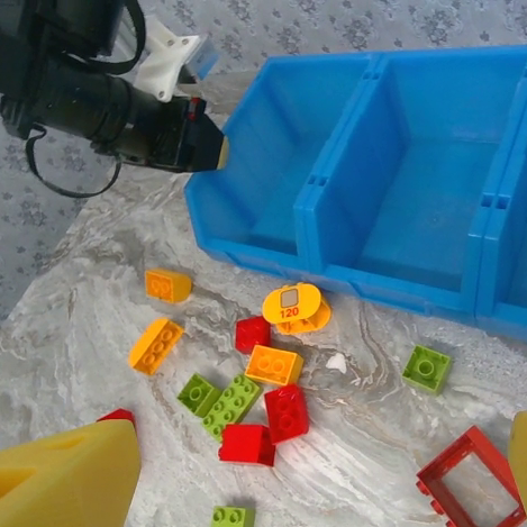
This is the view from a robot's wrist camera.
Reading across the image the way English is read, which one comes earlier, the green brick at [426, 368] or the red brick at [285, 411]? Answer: The red brick.
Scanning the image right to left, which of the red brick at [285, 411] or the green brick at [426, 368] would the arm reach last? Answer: The red brick.
